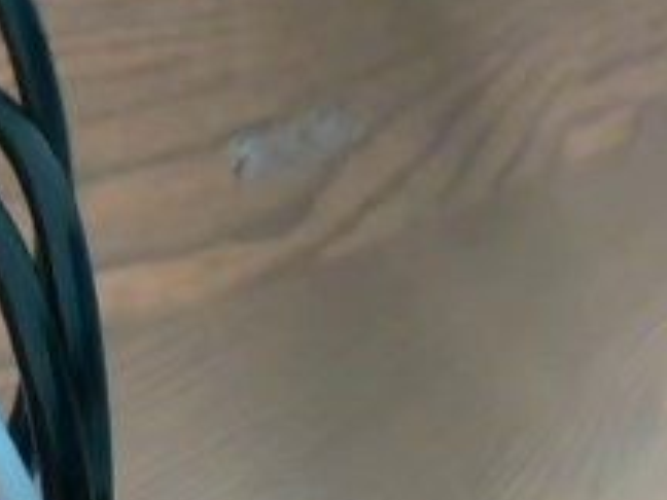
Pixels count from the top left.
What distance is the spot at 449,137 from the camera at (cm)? 46.6 cm
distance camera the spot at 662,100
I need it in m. 0.704 m
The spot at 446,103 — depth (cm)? 46.5 cm
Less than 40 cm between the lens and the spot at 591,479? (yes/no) no
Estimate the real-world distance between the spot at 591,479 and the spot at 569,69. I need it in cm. 22.2 cm
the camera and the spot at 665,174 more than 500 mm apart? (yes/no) yes
